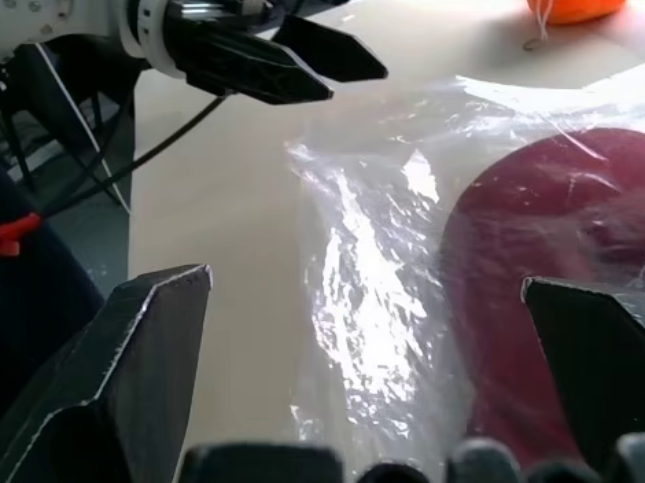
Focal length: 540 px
Pixel <380, 412> or pixel <239, 80>: which one is farther away from the camera?
pixel <239, 80>

Which is farther away in this picture, pixel <430, 309> or pixel <122, 17>?
pixel <122, 17>

what depth is pixel <199, 299> at
Give it in meters. Just the number.
0.096

Estimate the distance from the camera to pixel <10, 44>. Give it in meters. Just the number.
0.297

What is the direct line distance between pixel <192, 26> and pixel <10, 44>? Give it in meters. Just the number.
0.105

Is it more than 0.1 m from the camera to pixel <192, 26>?
yep

